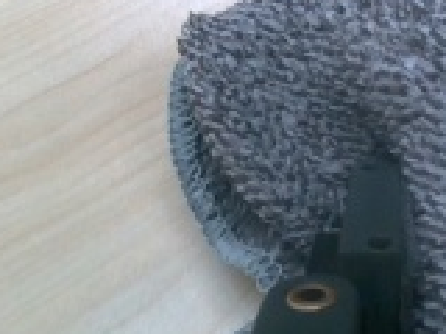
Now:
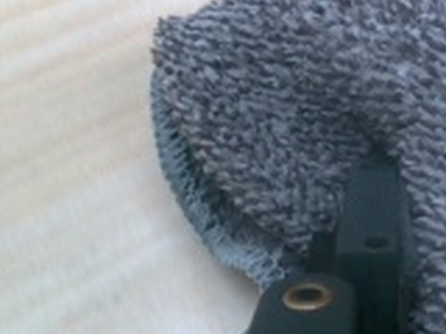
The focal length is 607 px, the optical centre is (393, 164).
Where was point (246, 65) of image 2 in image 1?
moved
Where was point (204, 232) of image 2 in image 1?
moved
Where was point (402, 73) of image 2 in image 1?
moved
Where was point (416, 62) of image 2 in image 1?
moved
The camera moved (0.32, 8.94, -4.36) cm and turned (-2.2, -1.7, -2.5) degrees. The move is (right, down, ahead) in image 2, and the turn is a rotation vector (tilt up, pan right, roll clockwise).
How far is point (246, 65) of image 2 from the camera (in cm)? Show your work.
Match in image 1: it moved, so can't triangulate
Depth ~ 9.1 cm
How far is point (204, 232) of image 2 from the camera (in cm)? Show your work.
Match in image 1: it moved, so can't triangulate
Depth ~ 11.3 cm
